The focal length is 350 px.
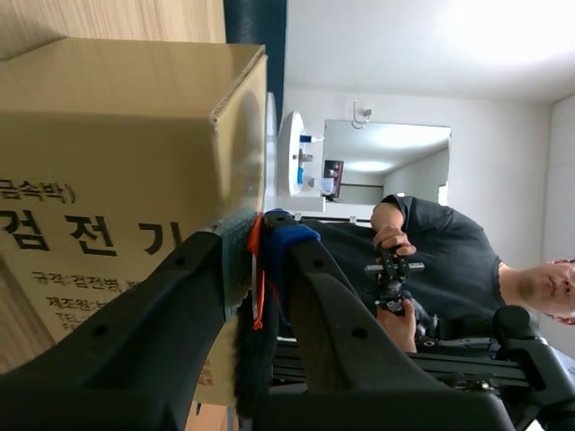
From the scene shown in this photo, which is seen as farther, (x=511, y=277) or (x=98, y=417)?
(x=511, y=277)

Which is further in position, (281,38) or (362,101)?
(362,101)

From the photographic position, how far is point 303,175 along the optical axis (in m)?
2.51

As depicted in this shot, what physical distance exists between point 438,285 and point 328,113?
71.02 inches

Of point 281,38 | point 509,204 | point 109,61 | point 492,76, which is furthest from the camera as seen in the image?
point 509,204

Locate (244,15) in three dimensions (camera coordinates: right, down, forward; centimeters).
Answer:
(-6.8, -27.8, 48.9)

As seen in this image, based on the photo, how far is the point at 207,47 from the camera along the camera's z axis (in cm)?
17.3

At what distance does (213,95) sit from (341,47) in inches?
80.26

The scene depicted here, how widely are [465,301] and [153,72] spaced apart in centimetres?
102.6

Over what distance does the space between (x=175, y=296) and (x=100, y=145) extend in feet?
0.21

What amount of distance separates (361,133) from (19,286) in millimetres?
2603

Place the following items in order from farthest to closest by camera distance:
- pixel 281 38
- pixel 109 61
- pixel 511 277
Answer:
pixel 511 277 → pixel 281 38 → pixel 109 61

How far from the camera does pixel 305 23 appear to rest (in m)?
1.74

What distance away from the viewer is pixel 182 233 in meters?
0.13

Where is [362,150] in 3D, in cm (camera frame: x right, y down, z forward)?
(55.6, -50.7, 283.2)

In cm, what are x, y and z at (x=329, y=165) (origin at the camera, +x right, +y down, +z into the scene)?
(28.2, -37.5, 276.9)

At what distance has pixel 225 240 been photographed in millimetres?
100

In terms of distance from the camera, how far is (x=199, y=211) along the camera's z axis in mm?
122

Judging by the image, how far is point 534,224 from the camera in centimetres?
233.5

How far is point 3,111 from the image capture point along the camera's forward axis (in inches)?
4.21

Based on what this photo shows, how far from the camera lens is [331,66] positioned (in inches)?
85.48

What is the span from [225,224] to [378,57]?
215.9cm

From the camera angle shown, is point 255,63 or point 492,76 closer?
point 255,63
